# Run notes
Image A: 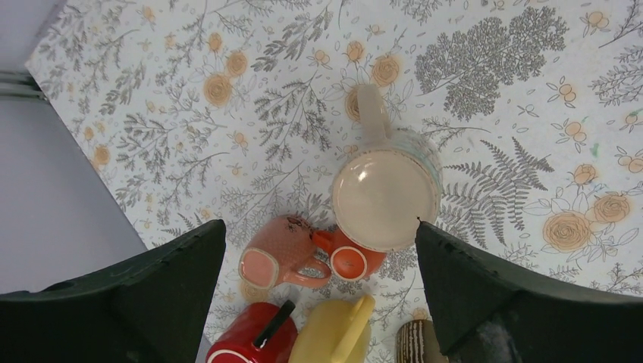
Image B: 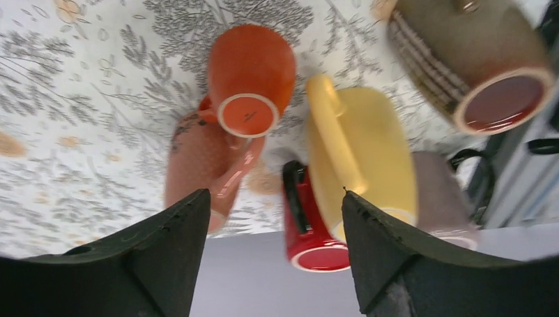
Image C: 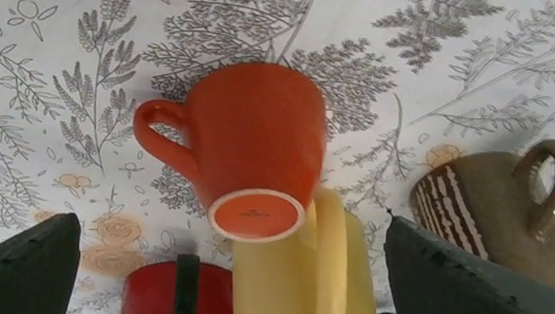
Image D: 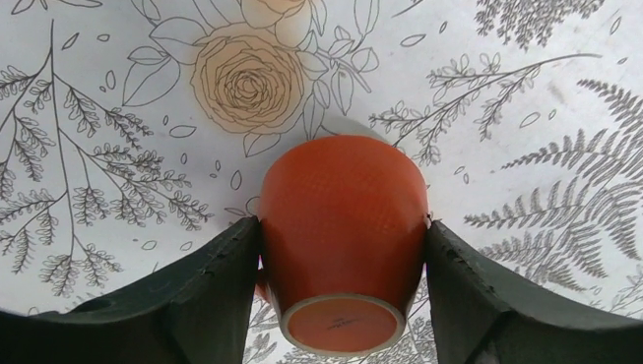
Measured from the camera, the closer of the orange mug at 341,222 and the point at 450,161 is the orange mug at 341,222.
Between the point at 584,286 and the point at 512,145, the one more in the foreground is the point at 512,145.
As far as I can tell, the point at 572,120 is 163 mm from the camera.
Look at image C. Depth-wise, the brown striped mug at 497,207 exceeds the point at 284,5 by 54 mm.
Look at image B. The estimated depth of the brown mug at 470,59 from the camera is 137 mm.
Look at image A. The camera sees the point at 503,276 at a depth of 82 mm.
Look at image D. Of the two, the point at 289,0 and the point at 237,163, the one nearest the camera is the point at 289,0.
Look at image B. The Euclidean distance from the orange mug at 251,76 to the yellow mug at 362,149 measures 86 mm.
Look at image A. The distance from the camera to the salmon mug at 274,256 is 317 mm.
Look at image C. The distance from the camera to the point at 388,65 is 221 mm.
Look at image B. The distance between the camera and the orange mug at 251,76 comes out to 177 mm.
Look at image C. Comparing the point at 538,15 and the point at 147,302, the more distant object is the point at 147,302.
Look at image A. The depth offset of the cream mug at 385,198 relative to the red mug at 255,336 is -147 mm.
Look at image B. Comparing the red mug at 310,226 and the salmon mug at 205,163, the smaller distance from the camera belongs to the salmon mug.
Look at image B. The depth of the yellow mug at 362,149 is 197 mm.
